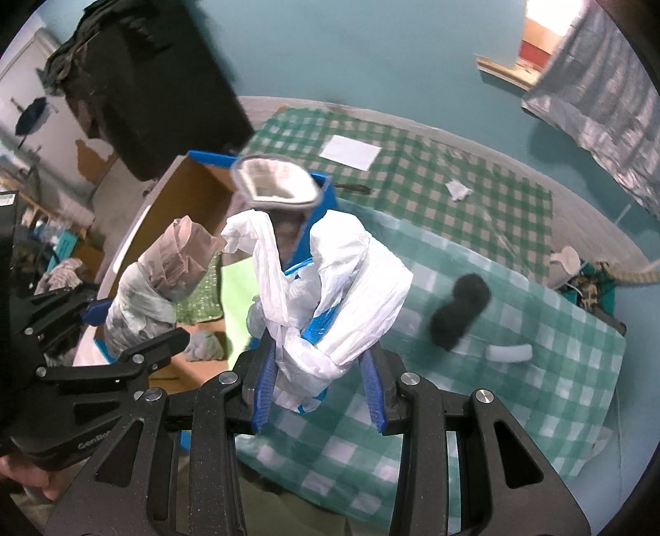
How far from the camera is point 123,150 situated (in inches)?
30.36

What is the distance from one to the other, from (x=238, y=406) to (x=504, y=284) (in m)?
0.338

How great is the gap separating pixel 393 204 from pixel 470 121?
397 millimetres

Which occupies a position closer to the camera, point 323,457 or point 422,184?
point 323,457

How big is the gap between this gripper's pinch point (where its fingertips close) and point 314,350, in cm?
3.2

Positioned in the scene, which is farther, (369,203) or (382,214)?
(369,203)

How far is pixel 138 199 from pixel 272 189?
1.917m

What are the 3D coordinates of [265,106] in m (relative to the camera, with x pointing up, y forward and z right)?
(0.750, 1.007, -0.255)

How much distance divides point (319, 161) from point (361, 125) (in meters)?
0.215

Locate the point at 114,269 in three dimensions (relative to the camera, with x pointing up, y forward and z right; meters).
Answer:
(-0.005, 0.406, -0.428)

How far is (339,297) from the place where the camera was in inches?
4.02

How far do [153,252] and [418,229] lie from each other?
301mm

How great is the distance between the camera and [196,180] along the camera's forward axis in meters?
0.337

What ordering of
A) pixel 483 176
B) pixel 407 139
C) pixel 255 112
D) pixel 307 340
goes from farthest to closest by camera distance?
1. pixel 255 112
2. pixel 407 139
3. pixel 483 176
4. pixel 307 340

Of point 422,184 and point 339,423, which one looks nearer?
point 339,423

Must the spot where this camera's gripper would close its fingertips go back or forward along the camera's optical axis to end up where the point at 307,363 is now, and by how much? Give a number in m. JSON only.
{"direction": "back", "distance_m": 0.033}

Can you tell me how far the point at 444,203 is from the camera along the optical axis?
680 millimetres

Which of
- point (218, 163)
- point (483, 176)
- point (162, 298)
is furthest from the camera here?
point (483, 176)

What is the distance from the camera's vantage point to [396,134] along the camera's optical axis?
76.8cm

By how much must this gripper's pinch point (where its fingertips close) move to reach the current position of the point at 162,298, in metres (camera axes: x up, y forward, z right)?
(0.017, 0.006, -0.098)

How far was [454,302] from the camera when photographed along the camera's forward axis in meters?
0.252

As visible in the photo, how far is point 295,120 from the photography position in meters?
0.904

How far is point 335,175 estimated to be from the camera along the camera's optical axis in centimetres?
79.9

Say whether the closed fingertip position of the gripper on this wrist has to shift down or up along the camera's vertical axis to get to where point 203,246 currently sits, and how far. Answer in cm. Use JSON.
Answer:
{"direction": "up", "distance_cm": 4.8}

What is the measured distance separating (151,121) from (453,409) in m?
1.115

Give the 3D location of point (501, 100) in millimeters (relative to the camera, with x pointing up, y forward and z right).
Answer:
(470, 464, 515)

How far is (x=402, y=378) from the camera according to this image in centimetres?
7.6
